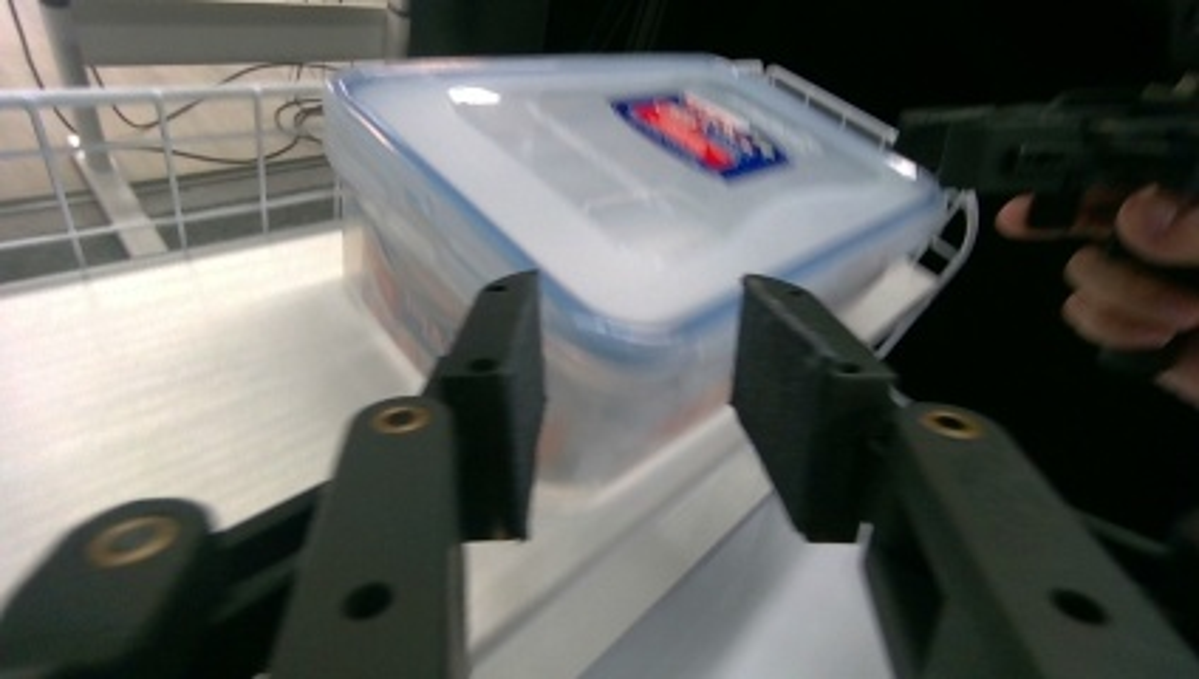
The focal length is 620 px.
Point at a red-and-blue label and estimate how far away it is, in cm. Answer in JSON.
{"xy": [694, 128], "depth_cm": 20.8}
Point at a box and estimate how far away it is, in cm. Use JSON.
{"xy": [643, 176], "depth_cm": 17.1}
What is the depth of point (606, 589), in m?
0.351
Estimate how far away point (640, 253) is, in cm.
14.3
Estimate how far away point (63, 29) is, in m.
1.215
